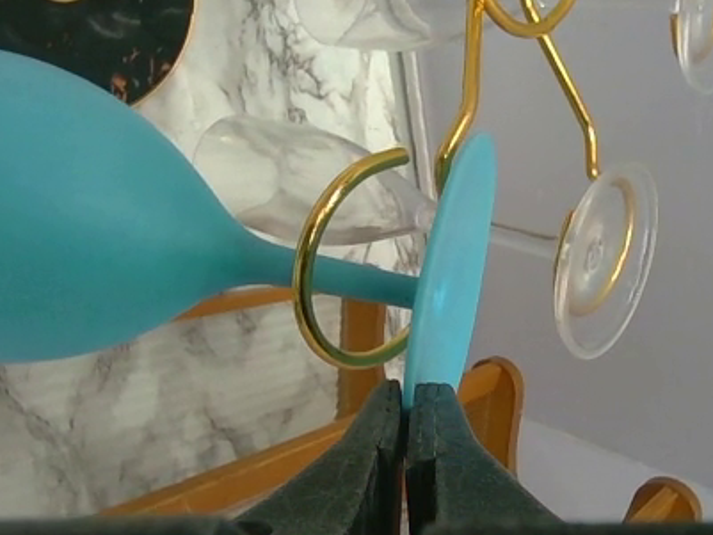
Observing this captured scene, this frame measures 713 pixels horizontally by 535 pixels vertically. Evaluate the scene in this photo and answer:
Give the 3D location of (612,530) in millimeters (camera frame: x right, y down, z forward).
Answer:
(12, 13, 32)

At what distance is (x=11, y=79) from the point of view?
172 mm

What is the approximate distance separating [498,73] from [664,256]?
192mm

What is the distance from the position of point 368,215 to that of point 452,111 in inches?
12.85

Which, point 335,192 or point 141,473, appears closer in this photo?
point 335,192

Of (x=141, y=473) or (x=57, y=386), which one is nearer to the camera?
(x=57, y=386)

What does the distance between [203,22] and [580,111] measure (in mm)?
307

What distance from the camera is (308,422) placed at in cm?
58.5

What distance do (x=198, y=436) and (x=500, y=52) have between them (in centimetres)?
36.5

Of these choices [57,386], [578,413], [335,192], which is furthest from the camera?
[578,413]

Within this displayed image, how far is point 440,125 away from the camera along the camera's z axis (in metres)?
0.612

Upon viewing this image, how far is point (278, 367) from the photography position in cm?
54.9

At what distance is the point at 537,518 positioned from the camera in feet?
0.246

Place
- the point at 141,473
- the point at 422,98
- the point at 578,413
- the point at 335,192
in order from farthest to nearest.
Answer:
the point at 578,413
the point at 422,98
the point at 141,473
the point at 335,192

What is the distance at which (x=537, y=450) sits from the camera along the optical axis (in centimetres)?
66.1

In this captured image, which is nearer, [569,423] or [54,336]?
[54,336]

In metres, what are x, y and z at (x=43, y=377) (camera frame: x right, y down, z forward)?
(-0.180, 0.064, 0.425)

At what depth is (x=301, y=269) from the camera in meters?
0.148

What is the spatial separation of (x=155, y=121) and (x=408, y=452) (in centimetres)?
38.1

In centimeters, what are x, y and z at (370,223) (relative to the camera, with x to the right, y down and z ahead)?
(0.7, -1.9, 30.5)

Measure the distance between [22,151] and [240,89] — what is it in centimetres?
33.5

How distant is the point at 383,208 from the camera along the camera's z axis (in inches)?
11.86

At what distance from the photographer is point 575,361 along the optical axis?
62.0 cm
